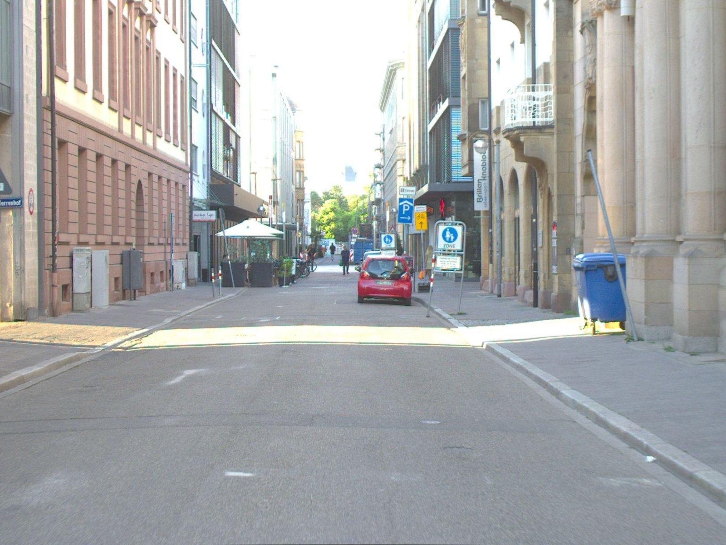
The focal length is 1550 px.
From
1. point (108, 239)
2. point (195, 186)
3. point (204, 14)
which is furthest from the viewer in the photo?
point (204, 14)

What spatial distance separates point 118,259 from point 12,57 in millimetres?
9790

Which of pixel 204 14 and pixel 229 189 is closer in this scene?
pixel 204 14

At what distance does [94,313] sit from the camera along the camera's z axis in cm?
3649

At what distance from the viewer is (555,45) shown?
124 feet

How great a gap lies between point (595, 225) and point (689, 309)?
41.9 feet

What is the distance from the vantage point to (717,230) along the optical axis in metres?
20.9

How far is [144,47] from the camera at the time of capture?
4767 cm

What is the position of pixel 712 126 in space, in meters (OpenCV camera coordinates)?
(4.69, -1.95, 20.94)

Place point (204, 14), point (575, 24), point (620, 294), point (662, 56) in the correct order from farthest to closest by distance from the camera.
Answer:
point (204, 14), point (575, 24), point (620, 294), point (662, 56)

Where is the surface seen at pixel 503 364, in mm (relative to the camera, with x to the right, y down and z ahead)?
(2009, 1294, 22198)

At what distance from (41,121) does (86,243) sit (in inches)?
218

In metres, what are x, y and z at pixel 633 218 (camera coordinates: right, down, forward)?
(4.79, -0.94, 27.61)

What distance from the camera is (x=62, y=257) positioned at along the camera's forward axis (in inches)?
1346

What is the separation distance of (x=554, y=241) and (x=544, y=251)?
3.70 m

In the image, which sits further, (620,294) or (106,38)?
(106,38)

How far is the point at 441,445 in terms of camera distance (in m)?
12.6

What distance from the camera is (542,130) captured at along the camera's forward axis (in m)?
35.4

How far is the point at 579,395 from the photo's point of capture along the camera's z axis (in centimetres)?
1687

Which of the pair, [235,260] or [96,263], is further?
[235,260]

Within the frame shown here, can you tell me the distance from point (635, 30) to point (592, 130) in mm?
6955

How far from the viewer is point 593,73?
34.2 metres

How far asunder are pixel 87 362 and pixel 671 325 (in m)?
8.85
